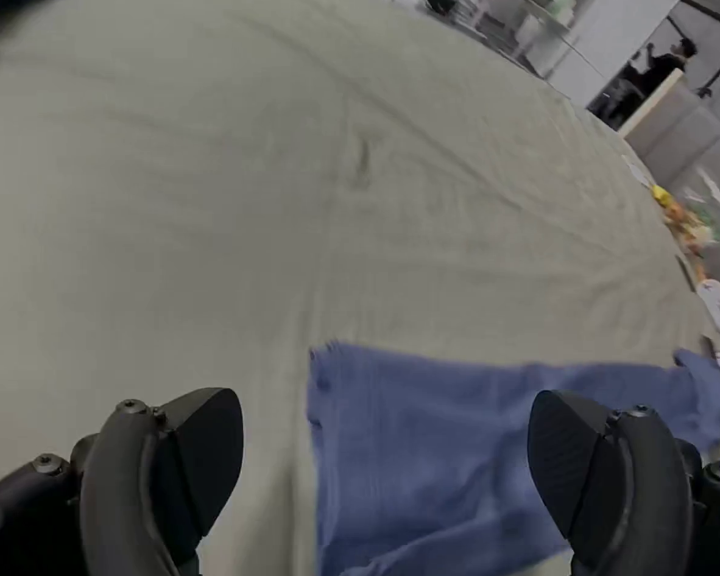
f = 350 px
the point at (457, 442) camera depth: 18.6 cm
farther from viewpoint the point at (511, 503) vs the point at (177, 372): the point at (511, 503)
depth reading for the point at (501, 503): 17.3 cm
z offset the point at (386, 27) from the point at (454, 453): 33.3 cm
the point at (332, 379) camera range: 17.8 cm
